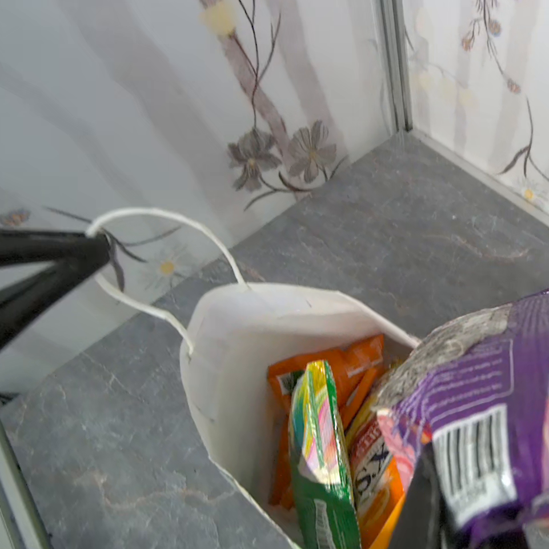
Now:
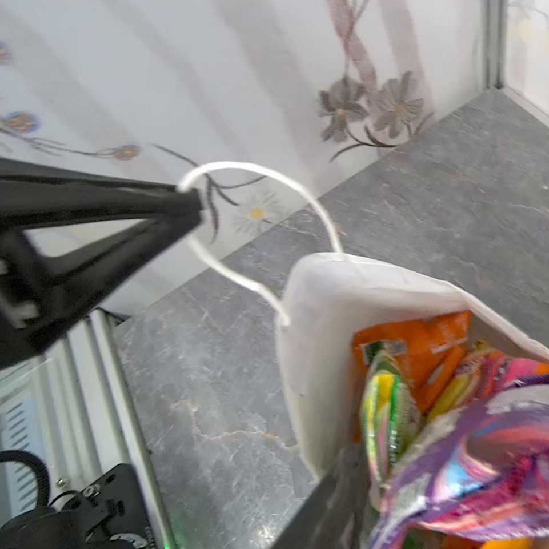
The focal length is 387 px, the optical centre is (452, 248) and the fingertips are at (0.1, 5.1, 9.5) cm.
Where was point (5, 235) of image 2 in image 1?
out of view
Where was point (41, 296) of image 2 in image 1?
out of view
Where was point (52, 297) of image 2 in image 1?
out of view
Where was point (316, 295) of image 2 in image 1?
[225, 329]
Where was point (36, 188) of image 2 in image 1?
out of view
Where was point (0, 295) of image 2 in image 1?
out of view
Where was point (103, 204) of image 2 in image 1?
[14, 251]
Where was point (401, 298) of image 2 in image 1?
[312, 325]
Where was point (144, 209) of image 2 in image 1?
[53, 254]
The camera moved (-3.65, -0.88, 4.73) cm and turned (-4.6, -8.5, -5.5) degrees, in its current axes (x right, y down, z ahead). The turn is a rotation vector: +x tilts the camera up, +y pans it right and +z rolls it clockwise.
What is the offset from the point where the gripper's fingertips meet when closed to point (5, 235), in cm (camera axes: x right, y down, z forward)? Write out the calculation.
In image 1: out of view, so can't triangulate
Depth by eye ≈ 13.7 cm
Right of the camera = (x - centre x) · depth / focal length = (5 - 452) · 13.7 / 387 = -15.8 cm
Down from the camera = (y - centre y) · depth / focal length = (235 - 248) · 13.7 / 387 = -0.5 cm
From the fingertips = (right, down, depth) - fingertips = (-15.8, -0.5, 13.7) - (0.1, 5.1, 9.5) = (-15.9, -5.6, 4.2) cm
Is that point where the fingertips would close? no
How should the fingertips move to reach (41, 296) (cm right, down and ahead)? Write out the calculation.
In image 1: out of view, so can't triangulate
Depth by eye ≈ 14.8 cm
Right of the camera ≈ -15.8 cm
Down from the camera ≈ 1.7 cm
From the fingertips = (right, down, depth) - fingertips = (-15.8, 1.7, 14.8) - (0.1, 5.1, 9.5) = (-15.9, -3.4, 5.3) cm
Is that point where the fingertips would close? no
